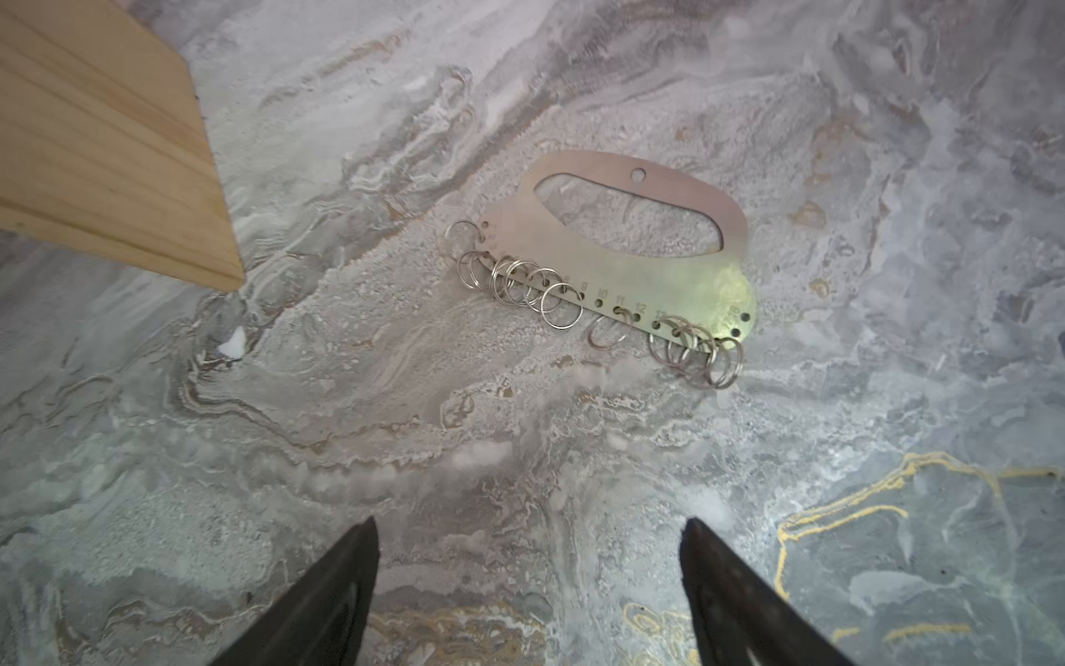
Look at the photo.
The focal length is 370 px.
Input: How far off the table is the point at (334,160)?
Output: 0.0 inches
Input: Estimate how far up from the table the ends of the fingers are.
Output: 3.8 inches
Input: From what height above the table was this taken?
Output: 7.7 inches
